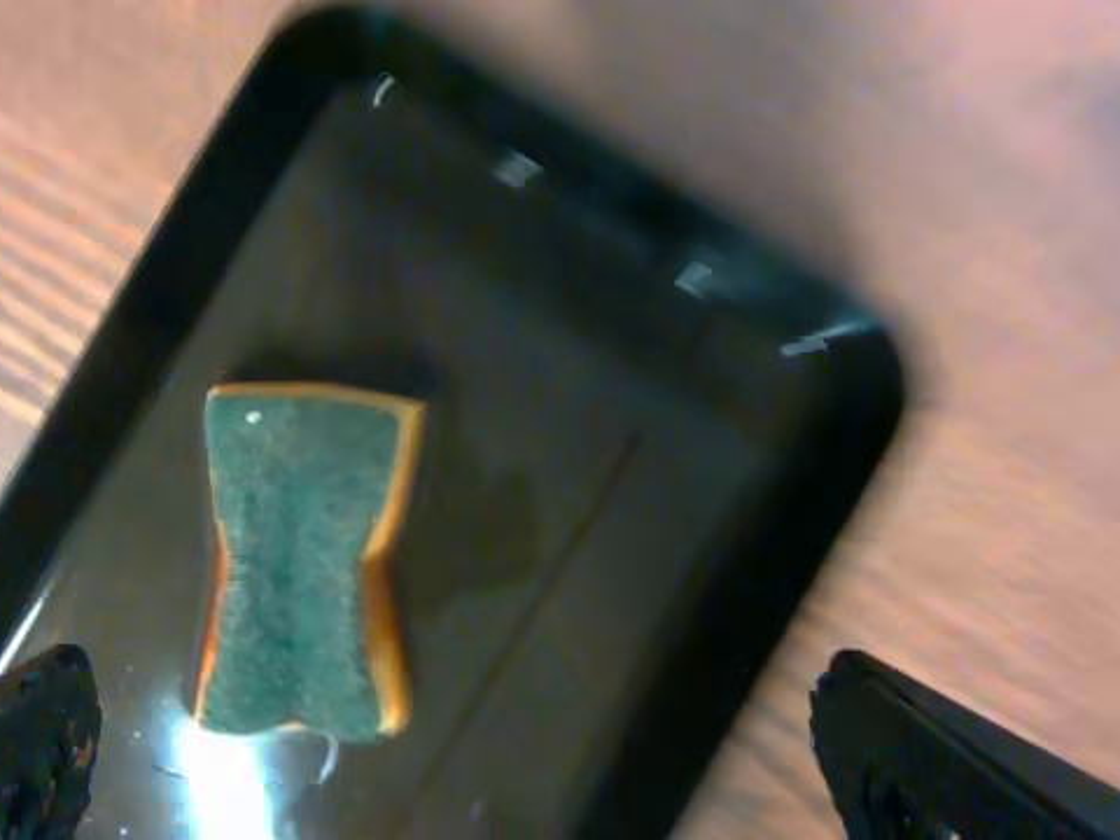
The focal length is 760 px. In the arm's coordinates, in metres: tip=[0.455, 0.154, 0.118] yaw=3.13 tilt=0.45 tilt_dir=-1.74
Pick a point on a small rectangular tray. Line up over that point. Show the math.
Small rectangular tray: at (684, 467)
Going straight down, the gripper lands at: (418, 533)
Error right in the image ≈ 0.079 m
Error up in the image ≈ 0.020 m
Image right, in the arm's axes = (cos(yaw), sin(yaw)) = (cos(3.13), sin(3.13)) = (-1.000, 0.012)
Image up, in the arm's axes = (-sin(yaw), cos(yaw)) = (-0.012, -1.000)
Move = error right × image right + error up × image up = 0.079 × (-1.000, 0.012) + 0.020 × (-0.012, -1.000) = (-0.079, -0.019) m
Goal = tip + move = (0.455, 0.154) + (-0.079, -0.019) = (0.376, 0.135) m
Length of the move = √((-0.079)² + (-0.019)²) = 0.081 m
Lined up already (within 0.02 m)? 0.081 ≥ 0.02, so no
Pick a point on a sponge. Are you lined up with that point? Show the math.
Sponge: at (306, 561)
Going straight down, the gripper lands at: (418, 533)
Error right in the image ≈ -0.029 m
Error up in the image ≈ -0.003 m
Image right, in the arm's axes = (cos(yaw), sin(yaw)) = (cos(3.13), sin(3.13)) = (-1.000, 0.012)
Image up, in the arm's axes = (-sin(yaw), cos(yaw)) = (-0.012, -1.000)
Move = error right × image right + error up × image up = -0.029 × (-1.000, 0.012) + (-0.003) × (-0.012, -1.000) = (0.029, 0.003) m
Goal = tip + move = (0.455, 0.154) + (0.029, 0.003) = (0.484, 0.157) m
Length of the move = √(0.029² + 0.003²) = 0.029 m
Lined up (within 0.02 m)? 0.029 ≥ 0.02, so no
